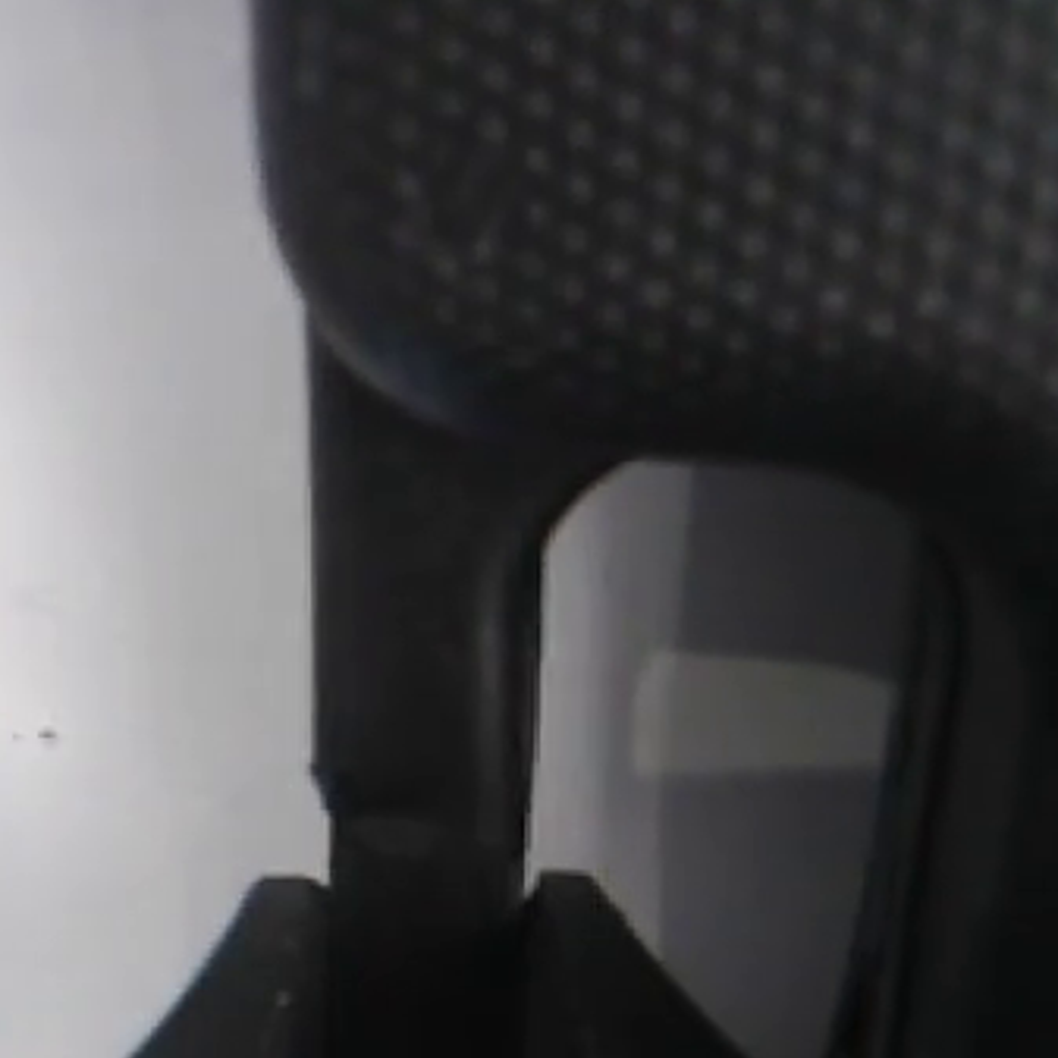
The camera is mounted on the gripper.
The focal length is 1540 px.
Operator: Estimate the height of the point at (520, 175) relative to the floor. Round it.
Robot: 0.05 meters
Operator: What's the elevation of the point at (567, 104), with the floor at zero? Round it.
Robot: 0.05 meters
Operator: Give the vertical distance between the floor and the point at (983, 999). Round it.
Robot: 0.04 meters
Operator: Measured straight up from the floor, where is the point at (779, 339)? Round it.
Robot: 0.05 meters
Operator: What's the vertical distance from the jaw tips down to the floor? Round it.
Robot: 0.04 meters
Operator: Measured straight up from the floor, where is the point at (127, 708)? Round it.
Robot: 0.00 meters
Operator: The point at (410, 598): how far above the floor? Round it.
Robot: 0.04 meters
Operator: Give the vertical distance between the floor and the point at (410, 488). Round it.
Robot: 0.03 meters
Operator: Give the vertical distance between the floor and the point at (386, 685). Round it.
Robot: 0.04 meters
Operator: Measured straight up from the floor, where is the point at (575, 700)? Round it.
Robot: 0.00 meters
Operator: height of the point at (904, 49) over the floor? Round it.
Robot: 0.05 meters
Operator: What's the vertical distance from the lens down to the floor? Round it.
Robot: 0.13 meters
